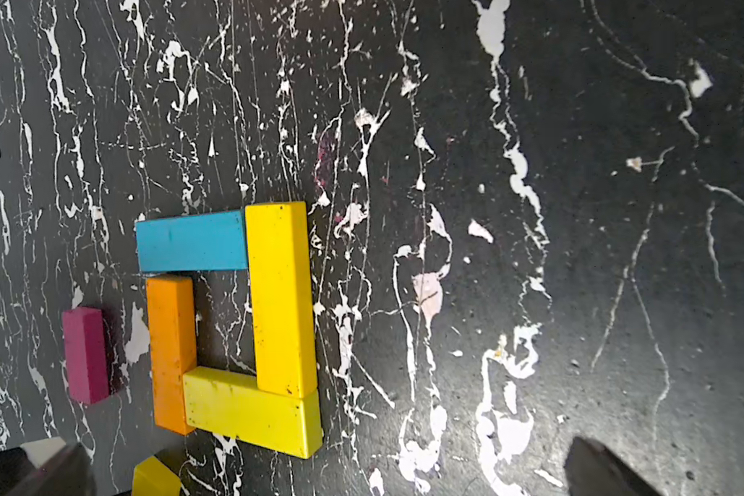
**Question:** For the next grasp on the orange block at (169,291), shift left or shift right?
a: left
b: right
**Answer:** a

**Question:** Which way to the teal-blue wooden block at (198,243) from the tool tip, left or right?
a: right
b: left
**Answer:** b

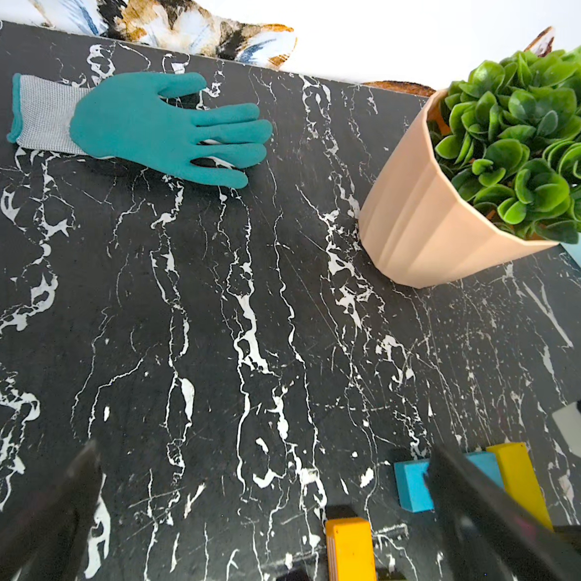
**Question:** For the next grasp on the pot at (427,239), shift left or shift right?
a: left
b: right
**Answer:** b

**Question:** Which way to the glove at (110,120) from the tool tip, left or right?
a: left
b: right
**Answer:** a

